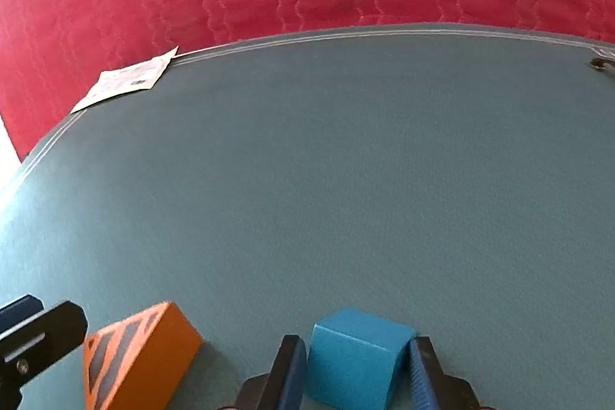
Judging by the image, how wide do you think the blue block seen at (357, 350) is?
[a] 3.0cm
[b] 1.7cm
a
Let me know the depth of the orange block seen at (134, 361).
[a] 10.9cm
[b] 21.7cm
a
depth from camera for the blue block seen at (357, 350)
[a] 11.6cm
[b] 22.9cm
a
